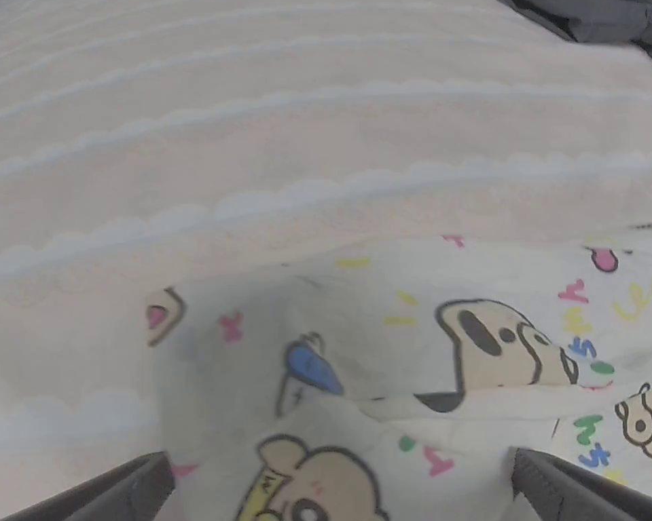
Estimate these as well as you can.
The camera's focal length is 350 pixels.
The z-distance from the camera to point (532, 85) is 21.9 cm.
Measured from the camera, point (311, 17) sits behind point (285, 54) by 3.8 cm.
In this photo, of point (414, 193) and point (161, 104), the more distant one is point (161, 104).
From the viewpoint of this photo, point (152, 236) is 14.1 cm away.
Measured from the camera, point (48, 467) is 9.0 cm away.
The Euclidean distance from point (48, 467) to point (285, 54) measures 25.9 cm.
